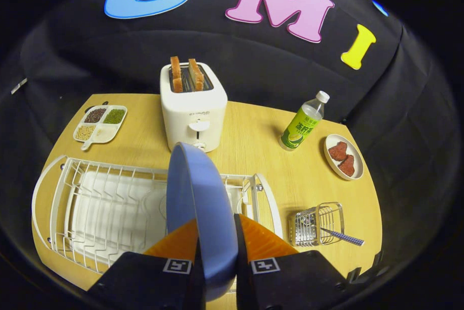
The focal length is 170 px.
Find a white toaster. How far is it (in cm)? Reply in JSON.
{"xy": [193, 109], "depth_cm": 25.6}
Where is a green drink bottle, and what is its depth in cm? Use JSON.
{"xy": [302, 123], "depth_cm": 36.4}
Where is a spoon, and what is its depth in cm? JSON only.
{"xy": [342, 236], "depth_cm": 21.1}
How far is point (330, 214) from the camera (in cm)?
33.5
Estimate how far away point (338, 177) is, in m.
0.41
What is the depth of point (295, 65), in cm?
48.6
